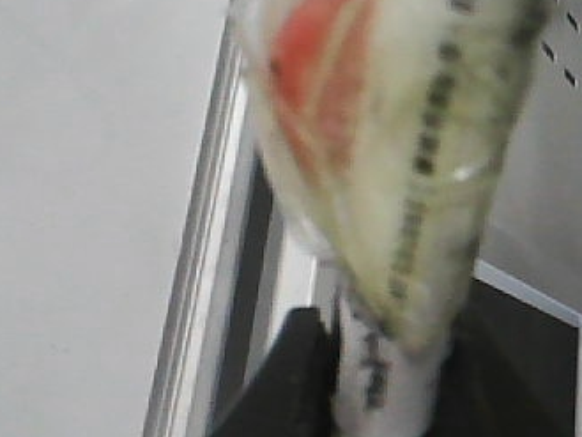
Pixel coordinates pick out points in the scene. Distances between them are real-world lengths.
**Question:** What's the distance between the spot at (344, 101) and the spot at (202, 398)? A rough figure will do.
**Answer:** 163 mm.

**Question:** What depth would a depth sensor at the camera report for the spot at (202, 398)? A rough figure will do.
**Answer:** 235 mm.

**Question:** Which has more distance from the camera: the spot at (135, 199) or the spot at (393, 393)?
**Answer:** The spot at (135, 199).

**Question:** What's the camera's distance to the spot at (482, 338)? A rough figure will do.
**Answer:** 104 mm.

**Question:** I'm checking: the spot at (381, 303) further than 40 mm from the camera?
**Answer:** Yes.

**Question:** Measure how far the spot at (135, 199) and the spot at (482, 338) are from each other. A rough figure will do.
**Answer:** 126 mm.

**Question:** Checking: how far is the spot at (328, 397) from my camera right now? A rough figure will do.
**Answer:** 96 mm.

